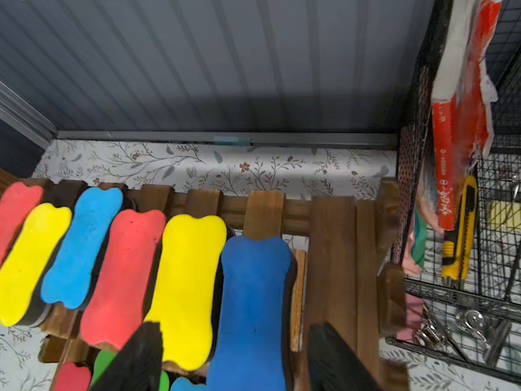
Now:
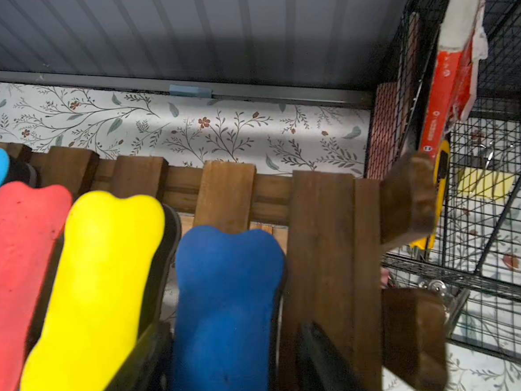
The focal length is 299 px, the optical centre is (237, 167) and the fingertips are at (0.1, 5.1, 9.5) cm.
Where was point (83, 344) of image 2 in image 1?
[178, 310]
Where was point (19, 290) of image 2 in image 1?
[135, 277]
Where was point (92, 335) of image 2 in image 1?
[183, 305]
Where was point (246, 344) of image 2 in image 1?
[267, 309]
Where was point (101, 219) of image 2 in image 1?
[185, 232]
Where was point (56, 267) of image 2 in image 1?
[158, 263]
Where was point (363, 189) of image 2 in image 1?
[362, 207]
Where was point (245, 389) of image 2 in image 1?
[267, 336]
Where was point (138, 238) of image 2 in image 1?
[209, 243]
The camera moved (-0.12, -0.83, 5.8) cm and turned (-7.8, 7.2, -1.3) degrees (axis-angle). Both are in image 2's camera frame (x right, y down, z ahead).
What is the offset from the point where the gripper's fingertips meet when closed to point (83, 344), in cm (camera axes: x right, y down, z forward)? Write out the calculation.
In image 1: (178, 310)
Lens distortion: small
Corrected for the turn = (178, 310) rotated by (7.8, -7.2, 1.3) degrees = (139, 265)
Disparity in y = 265 - 344 = -79 px
Pixels from centre = 265 - 167 = 98 px
Depth = (focal length * move down - pixels from centre * move ahead) / disparity = (299 * (-0.83) - 98 * 5.8) / (-79) = (-248.17 - 568.4) / (-79) = -816.57 / (-79) = 10.3 cm
Right of the camera: about -5.3 cm
Down from the camera: about 5.7 cm
From the fingertips = (right, down, depth) - fingertips = (-5.3, 5.7, 10.3) - (0.1, 5.1, 9.5) = (-5.4, 0.6, 0.8) cm
Between the fingers? no
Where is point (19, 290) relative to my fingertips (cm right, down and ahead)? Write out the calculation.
In image 1: (135, 277)
Lens distortion: small
Corrected for the turn = (135, 277) rotated by (7.8, -7.2, 1.3) degrees = (94, 234)
Disparity in x = 94 - 19 = 75 px
Pixels from centre = 94 - 237 = -143 px
Depth = (focal length * move right - pixels from centre * move ahead) / disparity = (299 * (-0.12) - (-143) * 5.8) / 75 = (-35.88 - (-829.4)) / 75 = 793.52 / 75 = 10.6 cm
Right of the camera: about -7.7 cm
Down from the camera: about 4.1 cm
From the fingertips = (right, down, depth) - fingertips = (-7.7, 4.1, 10.6) - (0.1, 5.1, 9.5) = (-7.8, -1.0, 1.1) cm
Between the fingers? no
